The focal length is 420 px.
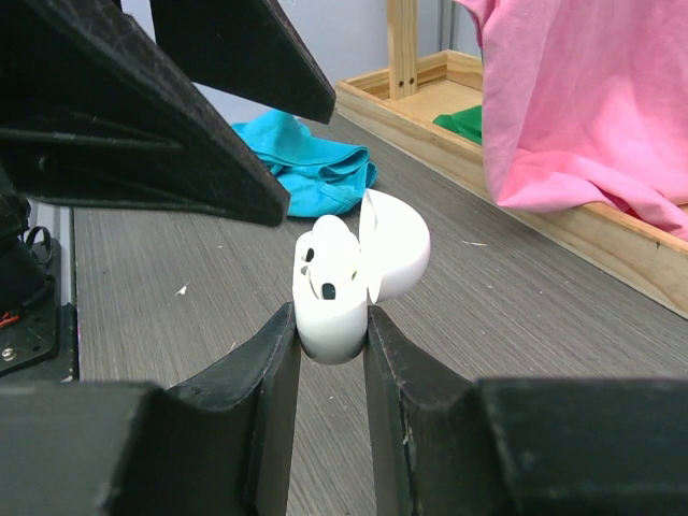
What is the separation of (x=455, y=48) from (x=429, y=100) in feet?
0.67

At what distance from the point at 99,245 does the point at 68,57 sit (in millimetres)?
451

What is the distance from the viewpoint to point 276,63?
16.3 centimetres

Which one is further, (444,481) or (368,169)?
(368,169)

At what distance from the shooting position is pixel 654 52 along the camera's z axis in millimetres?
366

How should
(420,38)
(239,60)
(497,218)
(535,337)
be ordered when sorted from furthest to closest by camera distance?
1. (420,38)
2. (497,218)
3. (535,337)
4. (239,60)

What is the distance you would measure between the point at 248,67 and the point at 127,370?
283 mm

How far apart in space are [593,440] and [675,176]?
48.6 cm

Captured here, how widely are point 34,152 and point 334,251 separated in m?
0.09

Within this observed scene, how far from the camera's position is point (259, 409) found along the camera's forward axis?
7.3 centimetres

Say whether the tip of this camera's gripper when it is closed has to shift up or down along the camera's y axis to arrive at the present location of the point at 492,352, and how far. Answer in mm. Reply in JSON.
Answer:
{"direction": "down", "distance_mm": 50}

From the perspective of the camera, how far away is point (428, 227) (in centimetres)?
44.8

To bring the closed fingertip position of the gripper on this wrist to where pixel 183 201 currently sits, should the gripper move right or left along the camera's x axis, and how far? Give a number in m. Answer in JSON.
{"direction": "left", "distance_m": 0.046}

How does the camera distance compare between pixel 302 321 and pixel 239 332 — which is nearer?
pixel 302 321

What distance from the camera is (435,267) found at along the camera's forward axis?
0.40 meters

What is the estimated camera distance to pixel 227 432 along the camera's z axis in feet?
0.17

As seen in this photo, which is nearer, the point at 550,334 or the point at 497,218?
the point at 550,334

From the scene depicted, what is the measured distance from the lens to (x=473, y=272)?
0.39 meters

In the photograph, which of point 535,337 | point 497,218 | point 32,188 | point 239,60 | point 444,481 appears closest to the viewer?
point 444,481

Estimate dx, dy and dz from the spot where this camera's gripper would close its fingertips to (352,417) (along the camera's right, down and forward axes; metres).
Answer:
(0.012, 0.090, 0.144)

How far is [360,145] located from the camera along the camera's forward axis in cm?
55.5

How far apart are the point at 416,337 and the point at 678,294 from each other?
7.92 inches

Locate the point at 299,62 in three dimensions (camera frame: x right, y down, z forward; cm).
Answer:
(-1.5, -7.7, 16.1)

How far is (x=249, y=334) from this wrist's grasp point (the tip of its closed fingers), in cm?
22.8

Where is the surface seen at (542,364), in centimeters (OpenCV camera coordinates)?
(15.0, 7.5, 30.7)

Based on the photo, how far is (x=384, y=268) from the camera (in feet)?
0.35

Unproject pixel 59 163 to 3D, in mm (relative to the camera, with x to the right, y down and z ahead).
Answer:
(-84, -30, 126)
